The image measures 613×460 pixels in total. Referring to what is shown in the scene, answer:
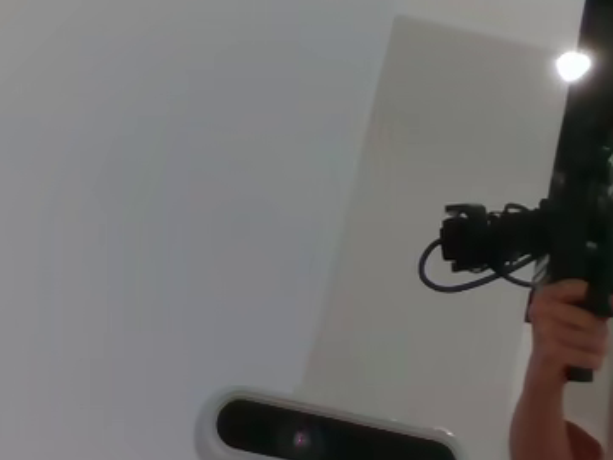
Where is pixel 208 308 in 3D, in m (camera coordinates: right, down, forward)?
(-0.081, 0.064, 0.850)

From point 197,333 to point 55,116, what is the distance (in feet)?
0.731

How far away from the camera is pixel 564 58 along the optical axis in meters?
2.022

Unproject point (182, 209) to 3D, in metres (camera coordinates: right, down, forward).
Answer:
(-0.105, -0.017, 0.871)

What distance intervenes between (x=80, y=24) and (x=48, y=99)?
0.249 ft

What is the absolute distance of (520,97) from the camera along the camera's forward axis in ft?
6.517

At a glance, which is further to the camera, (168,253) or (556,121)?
(556,121)

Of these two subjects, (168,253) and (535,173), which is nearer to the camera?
(168,253)

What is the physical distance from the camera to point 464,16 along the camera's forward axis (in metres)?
2.043

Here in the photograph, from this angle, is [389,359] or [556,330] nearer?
[556,330]

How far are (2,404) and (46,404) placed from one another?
0.033 m

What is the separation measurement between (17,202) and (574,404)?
661mm

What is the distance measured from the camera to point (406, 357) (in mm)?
1792

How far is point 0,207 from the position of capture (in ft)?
2.781

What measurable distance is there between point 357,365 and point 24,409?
1.022 meters

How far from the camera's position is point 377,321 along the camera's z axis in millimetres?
1813

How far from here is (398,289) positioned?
1.838 metres

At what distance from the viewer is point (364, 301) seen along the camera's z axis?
1825 millimetres

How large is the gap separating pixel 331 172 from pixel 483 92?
1.149 m

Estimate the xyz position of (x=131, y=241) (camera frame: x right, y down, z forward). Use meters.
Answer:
(-0.145, 0.010, 0.856)

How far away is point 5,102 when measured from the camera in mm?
871
